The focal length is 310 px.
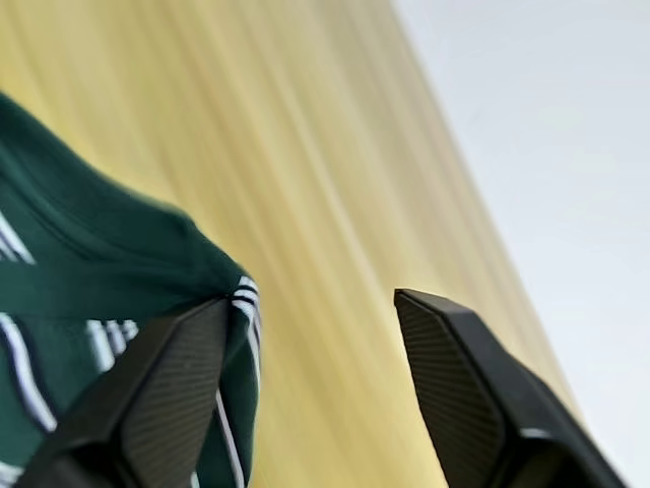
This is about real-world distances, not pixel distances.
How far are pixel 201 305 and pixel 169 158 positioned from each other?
12.8 cm

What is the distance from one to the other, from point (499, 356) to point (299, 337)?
0.15 m

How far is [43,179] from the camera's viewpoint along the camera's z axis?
0.12m

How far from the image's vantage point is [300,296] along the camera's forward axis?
0.21 metres

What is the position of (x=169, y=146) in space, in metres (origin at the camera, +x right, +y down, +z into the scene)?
(-0.089, -0.066, 0.177)

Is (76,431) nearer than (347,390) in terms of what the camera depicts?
Yes

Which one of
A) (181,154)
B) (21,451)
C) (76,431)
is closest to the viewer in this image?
(76,431)

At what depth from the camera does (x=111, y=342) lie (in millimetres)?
126

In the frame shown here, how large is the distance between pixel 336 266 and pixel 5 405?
0.629 ft

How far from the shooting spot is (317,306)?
0.722 feet

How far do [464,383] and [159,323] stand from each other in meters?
0.07

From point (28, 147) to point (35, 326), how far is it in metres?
0.07

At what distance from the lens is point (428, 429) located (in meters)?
0.08

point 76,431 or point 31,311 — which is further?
point 31,311

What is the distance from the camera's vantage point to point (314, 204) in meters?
0.25

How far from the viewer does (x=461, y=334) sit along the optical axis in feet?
0.21

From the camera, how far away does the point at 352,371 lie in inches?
8.73

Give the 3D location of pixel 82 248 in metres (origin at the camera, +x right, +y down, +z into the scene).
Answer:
(-0.098, -0.005, 0.125)

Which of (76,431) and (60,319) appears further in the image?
(60,319)

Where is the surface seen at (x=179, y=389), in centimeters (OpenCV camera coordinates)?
(-3.1, 2.7, 6.6)

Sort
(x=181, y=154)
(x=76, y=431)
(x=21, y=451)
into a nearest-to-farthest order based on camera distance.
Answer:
(x=76, y=431) → (x=21, y=451) → (x=181, y=154)

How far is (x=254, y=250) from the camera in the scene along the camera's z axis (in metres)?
0.20
